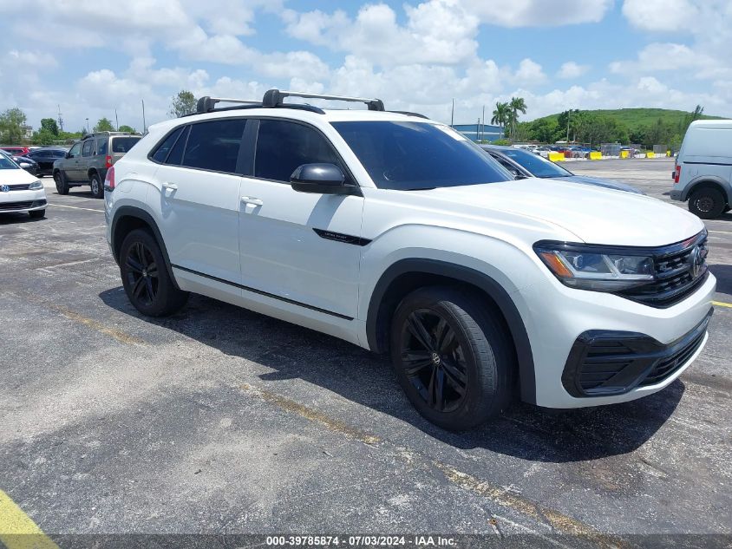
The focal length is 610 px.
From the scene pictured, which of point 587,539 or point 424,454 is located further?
point 424,454

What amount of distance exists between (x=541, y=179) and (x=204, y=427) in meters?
2.83

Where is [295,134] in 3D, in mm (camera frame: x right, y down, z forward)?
(-482, -952, 4132)

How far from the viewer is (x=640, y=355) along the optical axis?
286 cm

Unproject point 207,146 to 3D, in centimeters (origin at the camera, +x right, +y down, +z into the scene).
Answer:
(-123, -100, 471)

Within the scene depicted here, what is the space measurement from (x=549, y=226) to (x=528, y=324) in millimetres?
482

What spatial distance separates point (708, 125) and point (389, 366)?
1163 cm

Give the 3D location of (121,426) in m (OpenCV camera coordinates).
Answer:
(-1.39, 0.87, 3.46)

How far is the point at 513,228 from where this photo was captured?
9.83 feet

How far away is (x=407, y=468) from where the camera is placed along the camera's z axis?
300 cm

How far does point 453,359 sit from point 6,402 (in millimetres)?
2791

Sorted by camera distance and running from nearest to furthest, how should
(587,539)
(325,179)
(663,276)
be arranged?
(587,539)
(663,276)
(325,179)

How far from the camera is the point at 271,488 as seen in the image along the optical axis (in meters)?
2.84

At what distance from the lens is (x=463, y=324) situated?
3.07 meters

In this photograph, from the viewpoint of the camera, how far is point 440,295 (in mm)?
3201

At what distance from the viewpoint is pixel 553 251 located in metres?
2.85

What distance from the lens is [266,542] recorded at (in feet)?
8.14

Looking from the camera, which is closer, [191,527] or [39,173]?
[191,527]

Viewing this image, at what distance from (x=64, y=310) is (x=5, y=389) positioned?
191cm

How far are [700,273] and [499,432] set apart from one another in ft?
4.68

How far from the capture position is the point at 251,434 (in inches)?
132

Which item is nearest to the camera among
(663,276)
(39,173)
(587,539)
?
(587,539)

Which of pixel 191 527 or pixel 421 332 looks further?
pixel 421 332
